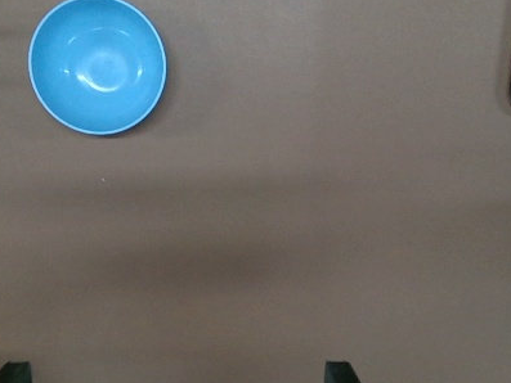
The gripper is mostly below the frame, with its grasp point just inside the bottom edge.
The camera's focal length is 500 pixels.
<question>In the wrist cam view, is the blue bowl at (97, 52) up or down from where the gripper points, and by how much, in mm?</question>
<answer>That's 171 mm up, gripper frame.</answer>
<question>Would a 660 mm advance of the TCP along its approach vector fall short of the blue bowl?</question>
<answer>no</answer>
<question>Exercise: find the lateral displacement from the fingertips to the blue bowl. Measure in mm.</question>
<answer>Just about 110 mm left.</answer>
